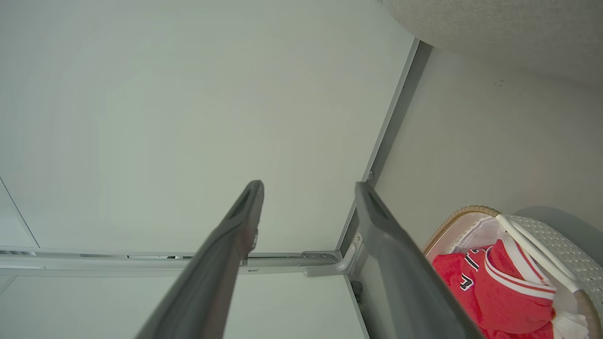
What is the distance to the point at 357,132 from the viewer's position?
0.742m

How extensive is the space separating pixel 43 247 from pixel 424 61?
1410 millimetres

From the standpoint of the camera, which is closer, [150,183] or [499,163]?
[499,163]

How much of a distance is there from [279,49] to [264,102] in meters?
0.144

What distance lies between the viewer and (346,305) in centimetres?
80.6

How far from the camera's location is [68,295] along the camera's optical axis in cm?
64.9

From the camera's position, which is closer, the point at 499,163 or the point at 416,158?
the point at 499,163

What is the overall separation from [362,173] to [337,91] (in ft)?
1.043

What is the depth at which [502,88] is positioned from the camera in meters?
0.457

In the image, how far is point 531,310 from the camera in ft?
0.861

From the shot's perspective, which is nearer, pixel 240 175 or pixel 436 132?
pixel 436 132

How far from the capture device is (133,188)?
716 millimetres

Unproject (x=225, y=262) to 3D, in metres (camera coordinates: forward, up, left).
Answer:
(0.071, -0.029, 0.023)

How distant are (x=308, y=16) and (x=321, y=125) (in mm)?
290

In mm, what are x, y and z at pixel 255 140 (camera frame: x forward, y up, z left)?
(706, 85, 140)

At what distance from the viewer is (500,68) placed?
1.507 feet

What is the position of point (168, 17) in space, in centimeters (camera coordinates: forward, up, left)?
(51.8, 34.6, 30.4)

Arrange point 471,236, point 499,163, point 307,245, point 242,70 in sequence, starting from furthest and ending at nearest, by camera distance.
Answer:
point 307,245 → point 242,70 → point 499,163 → point 471,236

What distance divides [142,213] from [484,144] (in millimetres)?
996

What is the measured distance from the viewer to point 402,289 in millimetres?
65

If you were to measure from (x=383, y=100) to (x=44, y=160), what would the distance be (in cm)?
99.0

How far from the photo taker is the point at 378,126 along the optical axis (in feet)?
2.441

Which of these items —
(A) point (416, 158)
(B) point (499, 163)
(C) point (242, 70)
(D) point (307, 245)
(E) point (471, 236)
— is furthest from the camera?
(D) point (307, 245)
